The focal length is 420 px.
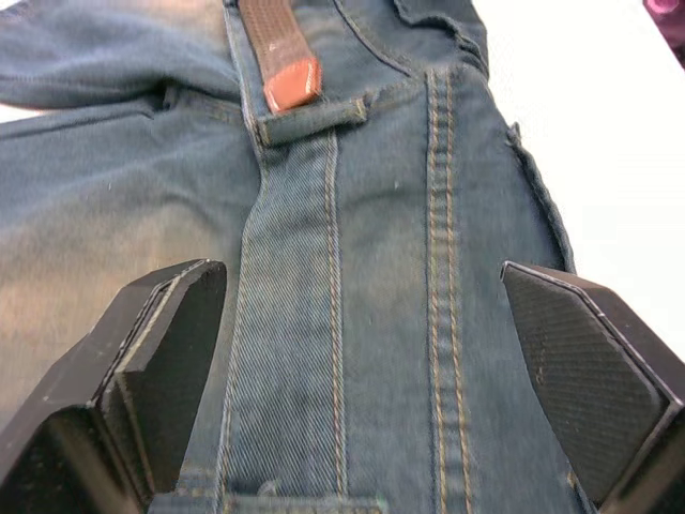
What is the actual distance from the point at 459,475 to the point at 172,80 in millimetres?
212

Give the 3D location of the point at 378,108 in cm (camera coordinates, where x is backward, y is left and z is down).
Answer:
(-19.7, -1.7, -6.9)

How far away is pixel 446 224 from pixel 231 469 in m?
0.118

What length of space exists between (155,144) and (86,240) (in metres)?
0.057

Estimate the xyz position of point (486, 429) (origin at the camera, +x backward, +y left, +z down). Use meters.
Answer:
(-0.138, -0.048, 0.057)

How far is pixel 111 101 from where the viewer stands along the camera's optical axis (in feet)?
0.689

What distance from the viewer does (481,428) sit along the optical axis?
0.453ft

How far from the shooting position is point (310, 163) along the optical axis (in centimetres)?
18.6

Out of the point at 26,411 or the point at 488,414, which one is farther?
the point at 488,414

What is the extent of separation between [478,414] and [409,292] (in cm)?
4.9

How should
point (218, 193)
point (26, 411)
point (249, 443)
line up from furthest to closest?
point (218, 193)
point (249, 443)
point (26, 411)

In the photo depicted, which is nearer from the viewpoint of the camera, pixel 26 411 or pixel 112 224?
pixel 26 411

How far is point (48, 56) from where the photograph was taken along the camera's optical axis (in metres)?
0.220

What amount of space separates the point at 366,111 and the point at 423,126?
0.028m

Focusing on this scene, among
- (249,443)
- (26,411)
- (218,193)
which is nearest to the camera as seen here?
(26,411)

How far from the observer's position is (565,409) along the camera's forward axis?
0.070 meters

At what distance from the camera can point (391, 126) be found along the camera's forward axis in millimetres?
191

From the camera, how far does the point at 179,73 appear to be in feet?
0.677

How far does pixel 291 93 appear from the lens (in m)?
0.197

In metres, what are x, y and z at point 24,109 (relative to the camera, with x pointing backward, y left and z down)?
(-0.209, 0.160, -0.074)

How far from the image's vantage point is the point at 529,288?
8.5 centimetres

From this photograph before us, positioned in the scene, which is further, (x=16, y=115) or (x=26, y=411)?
(x=16, y=115)
